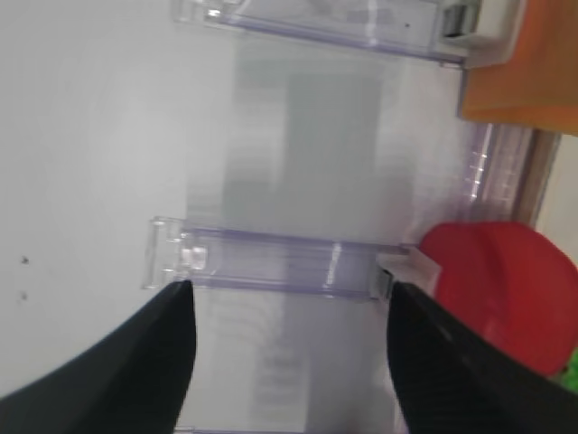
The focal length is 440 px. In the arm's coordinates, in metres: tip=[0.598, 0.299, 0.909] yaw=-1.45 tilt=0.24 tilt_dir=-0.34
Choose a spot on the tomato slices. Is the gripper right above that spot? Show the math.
Tomato slices: at (510, 289)
Spot straight below the gripper: (265, 211)
Error right in the image ~ 0.107 m
Error up in the image ~ -0.027 m
Image right, in the arm's axes = (cos(yaw), sin(yaw)) = (cos(-1.45), sin(-1.45)) = (0.121, -0.993)
Image up, in the arm's axes = (-sin(yaw), cos(yaw)) = (0.993, 0.121)
Move = error right * image right + error up * image up = 0.107 * (0.121, -0.993) + (-0.027) * (0.993, 0.121) = (-0.014, -0.110) m
Target = tip + move = (0.598, 0.299) + (-0.014, -0.110) = (0.584, 0.189) m
Distance to move = sqrt((-0.014)**2 + (-0.110)**2) = 0.111 m
Lined up (within 0.02 m)? 0.111 >= 0.02, so no
